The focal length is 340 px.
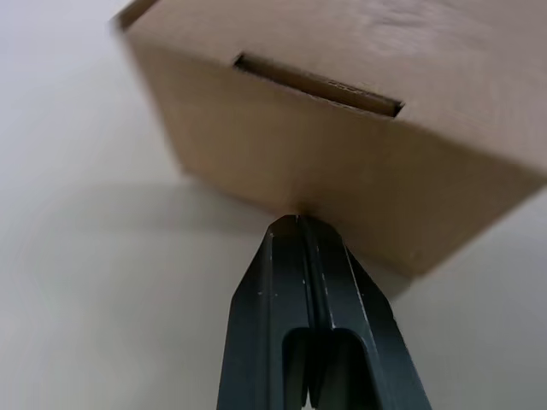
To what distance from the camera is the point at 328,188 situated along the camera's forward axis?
8.2cm

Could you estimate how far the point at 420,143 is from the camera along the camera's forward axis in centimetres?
6.4

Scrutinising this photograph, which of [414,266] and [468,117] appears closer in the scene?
[468,117]

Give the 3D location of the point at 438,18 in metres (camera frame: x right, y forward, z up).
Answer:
(0.042, 0.085, 0.048)

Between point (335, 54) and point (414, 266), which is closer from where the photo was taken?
point (335, 54)

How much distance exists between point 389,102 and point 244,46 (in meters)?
0.033

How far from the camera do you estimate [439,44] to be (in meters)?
0.078

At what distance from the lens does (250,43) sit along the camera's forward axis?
0.073 m

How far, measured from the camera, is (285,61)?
0.069 meters

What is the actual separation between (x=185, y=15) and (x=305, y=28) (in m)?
0.028

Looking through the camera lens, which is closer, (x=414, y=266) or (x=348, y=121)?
(x=348, y=121)

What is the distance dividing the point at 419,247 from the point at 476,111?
0.128ft

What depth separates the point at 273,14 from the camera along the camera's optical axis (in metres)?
0.080

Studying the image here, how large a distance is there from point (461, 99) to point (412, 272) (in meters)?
0.057

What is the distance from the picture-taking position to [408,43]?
78 millimetres

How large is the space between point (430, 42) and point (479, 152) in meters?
0.034

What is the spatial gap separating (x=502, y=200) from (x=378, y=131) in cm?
2.8

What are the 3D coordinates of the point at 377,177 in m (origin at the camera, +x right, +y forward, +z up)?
(0.023, 0.073, 0.006)

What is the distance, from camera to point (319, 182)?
0.268 ft

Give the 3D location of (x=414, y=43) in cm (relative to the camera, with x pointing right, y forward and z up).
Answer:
(3.3, 7.8, 3.8)

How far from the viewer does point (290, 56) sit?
70 mm
